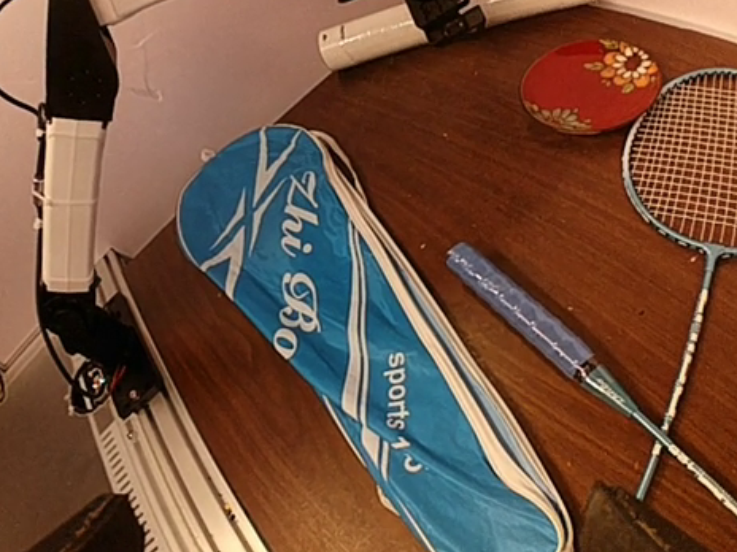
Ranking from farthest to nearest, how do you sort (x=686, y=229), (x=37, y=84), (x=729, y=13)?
(x=37, y=84), (x=729, y=13), (x=686, y=229)

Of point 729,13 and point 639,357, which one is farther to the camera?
point 729,13

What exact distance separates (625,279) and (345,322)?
0.815ft

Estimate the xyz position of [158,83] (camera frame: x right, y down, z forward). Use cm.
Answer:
(-30.0, -27.3, 69.6)

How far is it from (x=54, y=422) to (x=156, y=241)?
0.294m

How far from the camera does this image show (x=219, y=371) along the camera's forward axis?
0.543 meters

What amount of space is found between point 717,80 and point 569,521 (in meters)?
0.460

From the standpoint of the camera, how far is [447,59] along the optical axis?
2.205 ft

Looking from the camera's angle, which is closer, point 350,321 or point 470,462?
point 470,462

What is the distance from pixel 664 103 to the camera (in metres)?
0.477

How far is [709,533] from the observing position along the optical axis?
28.1 centimetres

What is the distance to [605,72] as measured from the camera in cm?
52.9

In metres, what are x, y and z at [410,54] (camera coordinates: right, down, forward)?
(0.061, -0.311, 0.716)

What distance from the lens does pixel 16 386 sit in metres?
0.698

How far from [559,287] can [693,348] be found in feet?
0.411

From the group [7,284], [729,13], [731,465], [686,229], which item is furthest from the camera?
[7,284]

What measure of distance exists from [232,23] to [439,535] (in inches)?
27.82

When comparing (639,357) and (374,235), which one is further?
(374,235)

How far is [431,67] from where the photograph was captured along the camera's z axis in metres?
0.678

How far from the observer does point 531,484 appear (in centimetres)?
34.4

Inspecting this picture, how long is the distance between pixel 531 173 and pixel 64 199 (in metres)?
0.451

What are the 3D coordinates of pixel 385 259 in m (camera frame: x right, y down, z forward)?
(0.016, -0.016, 0.513)

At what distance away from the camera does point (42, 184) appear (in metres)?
0.434
